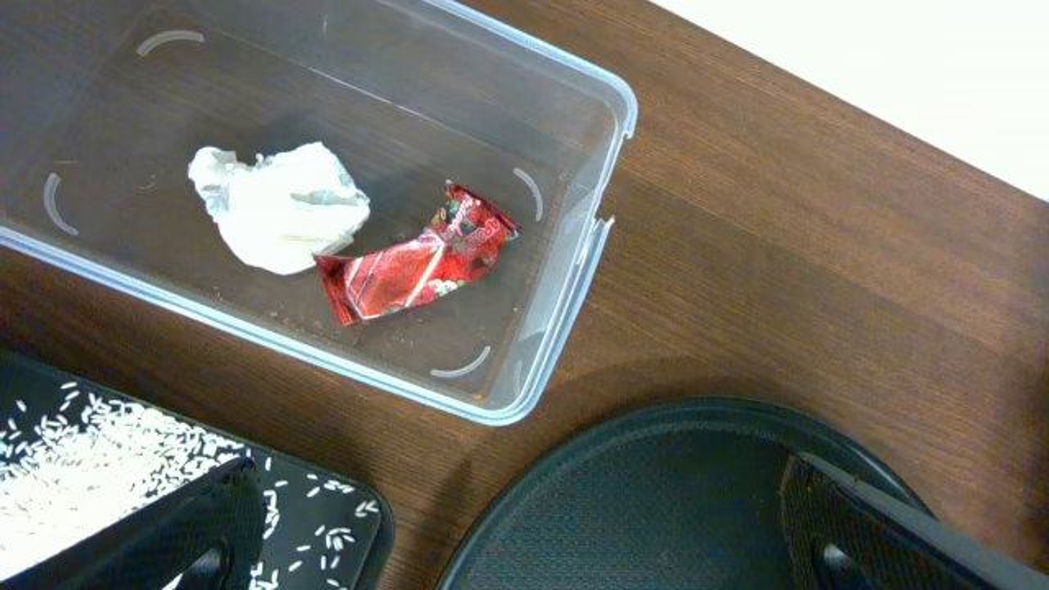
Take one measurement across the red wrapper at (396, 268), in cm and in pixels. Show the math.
Actual span ≈ 11.0 cm
Edge pixels: (332, 306), (500, 210)
Span in pixels = √((500 - 332)² + (306 - 210)²) = 193 px
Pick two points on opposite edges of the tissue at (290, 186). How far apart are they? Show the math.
Actual span ≈ 7.6 cm
Edge pixels: (218, 229), (338, 159)
Span in pixels = √((338 - 218)² + (229 - 159)²) = 139 px
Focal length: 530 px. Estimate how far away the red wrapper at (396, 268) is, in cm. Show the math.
Depth = focal length × actual span / span in pixels = 530 × 11.0 / 193 = 30.2 cm
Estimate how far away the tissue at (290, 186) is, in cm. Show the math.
Depth = focal length × actual span / span in pixels = 530 × 7.6 / 139 = 29.0 cm
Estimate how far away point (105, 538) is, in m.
0.065
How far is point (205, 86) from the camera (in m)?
0.337
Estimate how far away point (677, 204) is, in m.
0.380
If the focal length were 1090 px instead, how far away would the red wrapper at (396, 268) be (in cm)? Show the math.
Depth = focal length × actual span / span in pixels = 1090 × 11.0 / 193 = 62.1 cm
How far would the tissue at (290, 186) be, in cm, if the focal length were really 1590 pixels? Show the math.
Depth = focal length × actual span / span in pixels = 1590 × 7.6 / 139 = 86.9 cm
